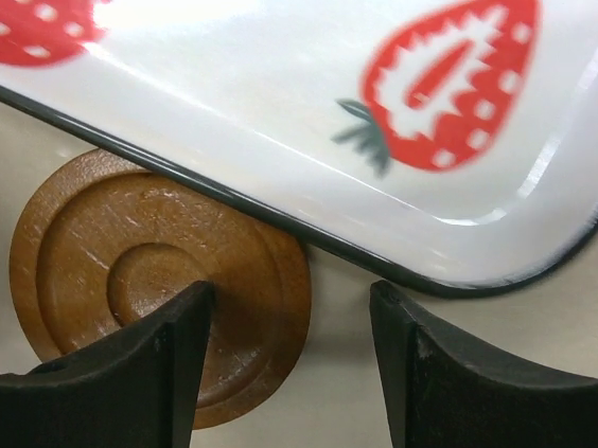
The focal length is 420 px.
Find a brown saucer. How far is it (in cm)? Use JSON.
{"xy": [112, 236], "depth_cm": 14.1}
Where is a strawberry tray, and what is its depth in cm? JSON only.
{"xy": [431, 132], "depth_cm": 12.6}
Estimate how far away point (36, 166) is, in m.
0.140
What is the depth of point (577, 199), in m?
0.128
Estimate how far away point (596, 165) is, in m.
0.126
